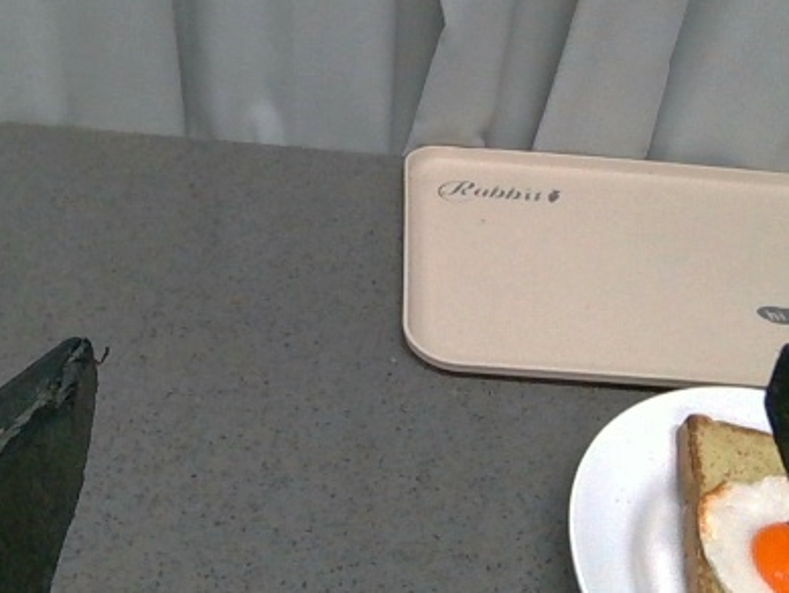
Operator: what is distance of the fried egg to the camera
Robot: 357 millimetres
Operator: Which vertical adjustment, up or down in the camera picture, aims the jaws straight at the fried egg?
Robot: down
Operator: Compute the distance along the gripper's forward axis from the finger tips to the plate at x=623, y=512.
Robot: 186 millimetres
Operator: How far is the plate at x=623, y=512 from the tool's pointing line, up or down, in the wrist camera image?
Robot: down 245 millimetres
